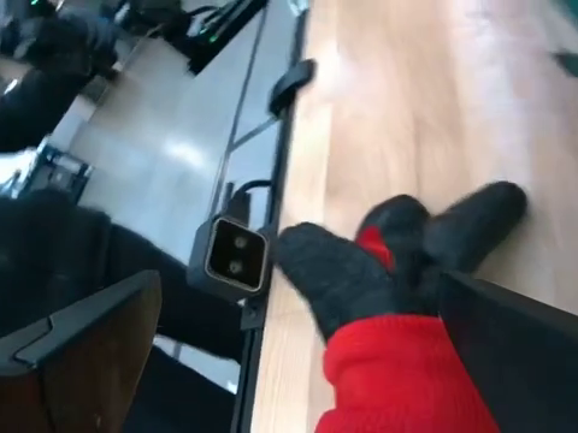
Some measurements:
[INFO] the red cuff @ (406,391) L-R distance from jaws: right by 3.2cm
